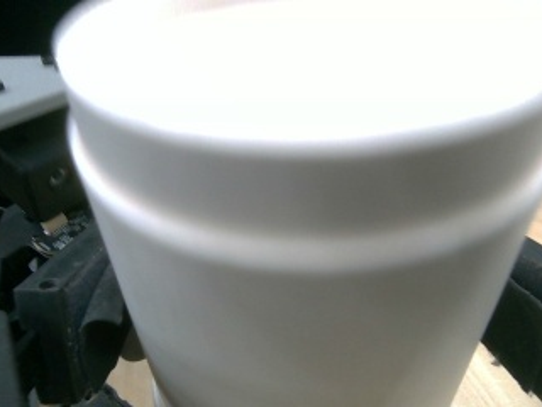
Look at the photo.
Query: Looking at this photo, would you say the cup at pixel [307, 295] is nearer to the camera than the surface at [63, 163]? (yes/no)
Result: Yes.
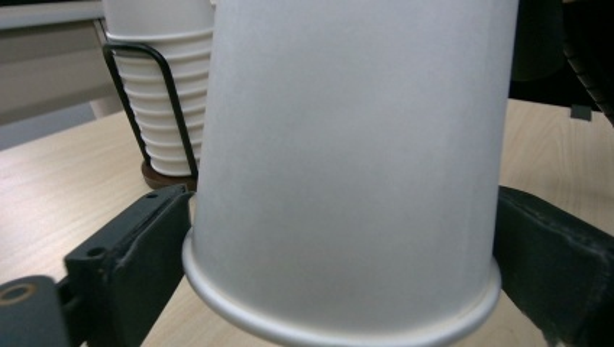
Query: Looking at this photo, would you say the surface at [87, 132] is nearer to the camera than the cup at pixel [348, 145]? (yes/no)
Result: No.
